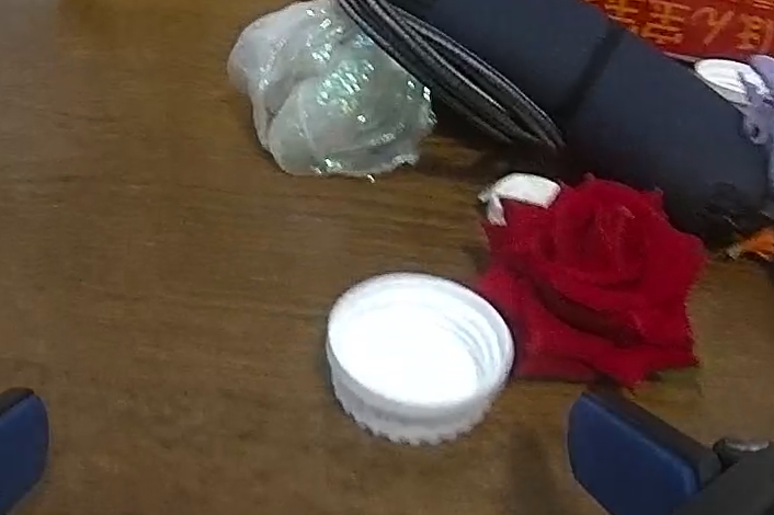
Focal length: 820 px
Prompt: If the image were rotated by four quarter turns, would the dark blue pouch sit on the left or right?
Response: right

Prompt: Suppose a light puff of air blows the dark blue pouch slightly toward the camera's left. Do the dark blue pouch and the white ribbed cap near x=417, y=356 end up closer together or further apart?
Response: closer together

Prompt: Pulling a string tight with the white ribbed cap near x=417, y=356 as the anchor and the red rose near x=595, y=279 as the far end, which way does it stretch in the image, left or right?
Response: right

